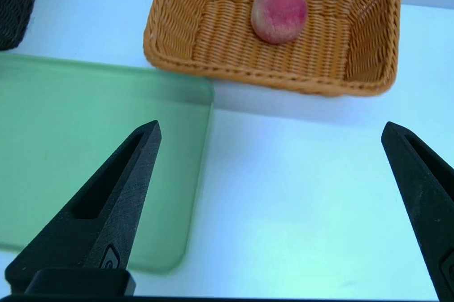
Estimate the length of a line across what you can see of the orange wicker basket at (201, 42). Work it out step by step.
Physical size ~ 30.1 cm
Edges: (143, 38), (398, 38)
Apparent size = 398 - 143 = 255 px
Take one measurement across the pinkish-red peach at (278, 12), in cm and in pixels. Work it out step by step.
Physical size ~ 7.3 cm
Edges: (254, 0), (303, 25)
Apparent size = sqrt((303 - 254)**2 + (25 - 0)**2) = 55 px
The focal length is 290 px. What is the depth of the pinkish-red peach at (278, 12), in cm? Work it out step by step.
Depth = focal length * physical size / apparent size = 290 * 7.3 / 55 = 38.5 cm
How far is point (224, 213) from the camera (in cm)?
37.3
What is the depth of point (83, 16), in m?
0.459
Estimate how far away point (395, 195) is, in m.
0.376
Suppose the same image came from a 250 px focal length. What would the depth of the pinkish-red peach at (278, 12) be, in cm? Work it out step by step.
Depth = focal length * physical size / apparent size = 250 * 7.3 / 55 = 33.2 cm
